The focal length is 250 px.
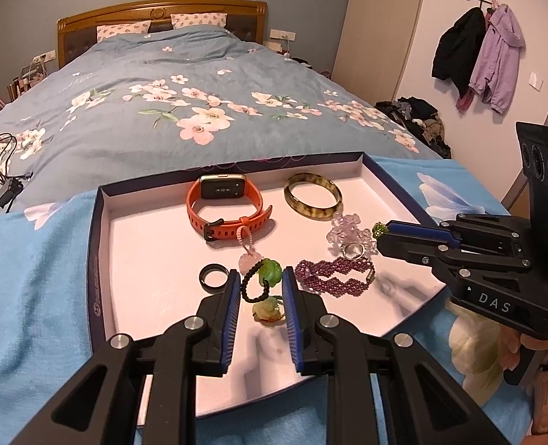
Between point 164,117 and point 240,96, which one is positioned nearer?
point 164,117

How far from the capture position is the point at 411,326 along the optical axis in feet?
0.550

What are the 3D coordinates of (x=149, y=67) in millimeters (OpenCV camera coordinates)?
(-456, -571, 693)

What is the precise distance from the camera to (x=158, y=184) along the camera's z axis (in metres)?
0.200

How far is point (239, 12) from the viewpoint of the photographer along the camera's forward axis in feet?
4.763

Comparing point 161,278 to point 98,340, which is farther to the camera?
point 161,278

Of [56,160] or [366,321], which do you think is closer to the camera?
[366,321]

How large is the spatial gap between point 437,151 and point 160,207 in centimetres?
165.1

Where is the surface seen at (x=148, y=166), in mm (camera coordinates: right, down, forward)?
(-200, -89, 351)

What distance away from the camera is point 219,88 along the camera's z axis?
2.342 ft

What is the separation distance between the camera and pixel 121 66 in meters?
0.689

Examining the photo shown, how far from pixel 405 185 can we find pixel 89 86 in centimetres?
90.7

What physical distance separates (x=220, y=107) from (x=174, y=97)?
12.0 cm

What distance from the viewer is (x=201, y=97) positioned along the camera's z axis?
0.610 metres

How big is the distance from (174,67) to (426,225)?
38.32 inches

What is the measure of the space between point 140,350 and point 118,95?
615 millimetres

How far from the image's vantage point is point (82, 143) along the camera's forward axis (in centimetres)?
32.9

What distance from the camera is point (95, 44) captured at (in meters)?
1.056

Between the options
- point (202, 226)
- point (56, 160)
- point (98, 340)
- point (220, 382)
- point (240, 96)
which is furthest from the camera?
point (240, 96)

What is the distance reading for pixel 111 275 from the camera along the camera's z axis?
0.153m

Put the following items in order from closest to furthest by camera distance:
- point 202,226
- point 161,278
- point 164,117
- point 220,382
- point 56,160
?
point 220,382
point 161,278
point 202,226
point 56,160
point 164,117

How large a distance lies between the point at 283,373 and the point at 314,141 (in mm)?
459

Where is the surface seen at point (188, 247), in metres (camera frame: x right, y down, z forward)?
(-0.067, 0.020, 0.186)
